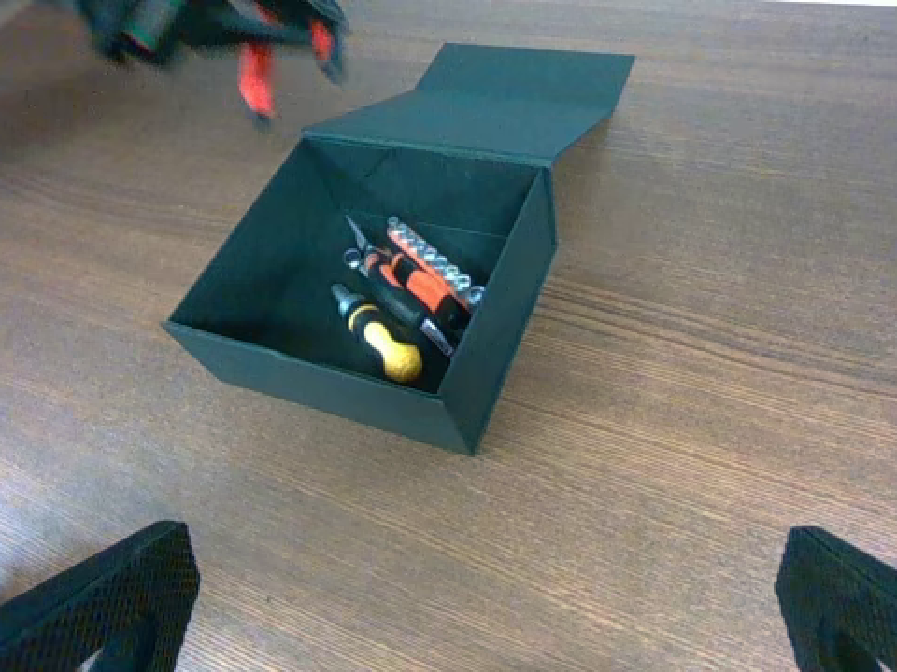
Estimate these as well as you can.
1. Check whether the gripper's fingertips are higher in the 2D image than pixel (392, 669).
Yes.
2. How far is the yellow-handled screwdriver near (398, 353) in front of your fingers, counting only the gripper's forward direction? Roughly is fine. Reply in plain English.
In the pointing direction, the distance still to close between the jaws and the yellow-handled screwdriver near (398, 353) is 0.28 m.
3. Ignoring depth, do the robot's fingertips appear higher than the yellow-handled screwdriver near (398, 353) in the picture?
No.
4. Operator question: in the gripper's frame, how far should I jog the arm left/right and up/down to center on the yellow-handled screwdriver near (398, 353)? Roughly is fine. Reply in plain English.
In the end effector's frame, pointing the fingers straight at the yellow-handled screwdriver near (398, 353) calls for a shift of 0.06 m left and 0.11 m down.
